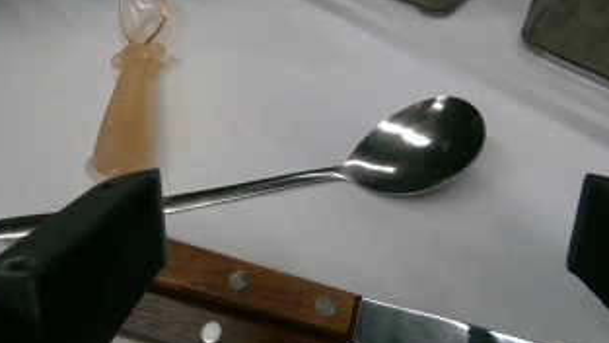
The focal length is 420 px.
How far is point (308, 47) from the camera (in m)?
0.21
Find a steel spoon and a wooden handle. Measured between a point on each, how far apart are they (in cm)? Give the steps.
Steel spoon: at (421, 147), depth: about 14.4 cm
Wooden handle: at (203, 275), depth: about 12.8 cm
Offset in the image plane: about 8.0 cm
Depth offset = 14.4 - 12.8 = 1.6 cm
Straight-line distance = sqrt(offset in the image plane^2 + depth offset^2) = sqrt(8.0^2 + 1.6^2) = 8.2 cm
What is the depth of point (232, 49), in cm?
21.5
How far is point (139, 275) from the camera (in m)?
0.08
